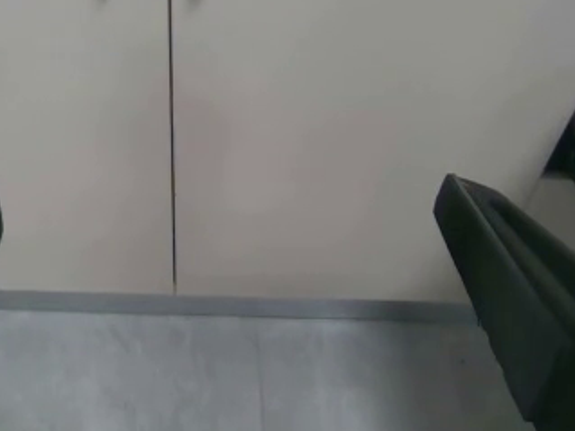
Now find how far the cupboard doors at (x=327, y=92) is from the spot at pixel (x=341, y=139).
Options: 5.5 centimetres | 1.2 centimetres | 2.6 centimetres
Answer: 5.5 centimetres
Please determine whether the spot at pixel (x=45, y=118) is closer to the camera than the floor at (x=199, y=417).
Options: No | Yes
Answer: Yes
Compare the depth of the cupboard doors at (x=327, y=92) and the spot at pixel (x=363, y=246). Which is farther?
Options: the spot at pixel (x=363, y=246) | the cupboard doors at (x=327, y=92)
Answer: the spot at pixel (x=363, y=246)
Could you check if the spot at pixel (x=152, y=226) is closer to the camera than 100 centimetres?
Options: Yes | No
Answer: Yes
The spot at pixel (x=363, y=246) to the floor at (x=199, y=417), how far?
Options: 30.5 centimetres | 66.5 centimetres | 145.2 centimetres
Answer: 30.5 centimetres
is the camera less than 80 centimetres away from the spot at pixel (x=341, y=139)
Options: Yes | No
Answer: Yes
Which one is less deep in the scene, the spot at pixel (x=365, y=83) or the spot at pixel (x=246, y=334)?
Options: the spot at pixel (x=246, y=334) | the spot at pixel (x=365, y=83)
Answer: the spot at pixel (x=365, y=83)
